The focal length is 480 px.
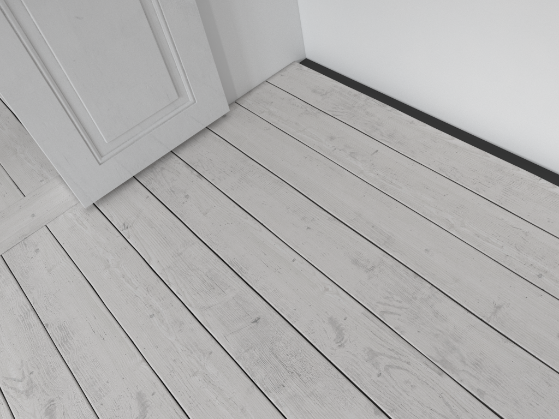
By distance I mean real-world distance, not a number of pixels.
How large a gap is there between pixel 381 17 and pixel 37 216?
1.42m

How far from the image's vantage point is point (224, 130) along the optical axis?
1903 millimetres

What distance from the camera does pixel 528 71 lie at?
138cm

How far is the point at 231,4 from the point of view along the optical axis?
1.77m

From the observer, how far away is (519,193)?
1463 mm

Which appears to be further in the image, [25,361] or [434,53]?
[434,53]

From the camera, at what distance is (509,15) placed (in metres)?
1.32

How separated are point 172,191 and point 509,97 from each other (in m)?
1.15

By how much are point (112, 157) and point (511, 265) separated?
131 centimetres

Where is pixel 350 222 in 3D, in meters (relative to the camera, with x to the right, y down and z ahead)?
(0.22, 0.05, 1.50)

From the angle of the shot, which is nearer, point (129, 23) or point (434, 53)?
point (129, 23)

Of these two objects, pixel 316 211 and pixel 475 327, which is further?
pixel 316 211

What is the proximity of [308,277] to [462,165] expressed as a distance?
637 millimetres

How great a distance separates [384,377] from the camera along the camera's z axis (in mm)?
1179

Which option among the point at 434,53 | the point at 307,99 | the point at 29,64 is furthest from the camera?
the point at 307,99

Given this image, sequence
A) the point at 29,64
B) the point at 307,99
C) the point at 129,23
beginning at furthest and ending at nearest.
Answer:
the point at 307,99 > the point at 129,23 > the point at 29,64

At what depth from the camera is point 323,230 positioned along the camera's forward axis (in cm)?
150

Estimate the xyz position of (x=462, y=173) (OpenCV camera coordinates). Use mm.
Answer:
(586, -111, 1553)

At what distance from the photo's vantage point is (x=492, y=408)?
3.59 feet

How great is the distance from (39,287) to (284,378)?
0.87 metres

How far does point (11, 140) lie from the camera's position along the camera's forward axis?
211 centimetres

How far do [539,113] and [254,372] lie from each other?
3.63 ft

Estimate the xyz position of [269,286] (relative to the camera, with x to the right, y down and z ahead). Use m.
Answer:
(-0.03, 0.23, 1.41)
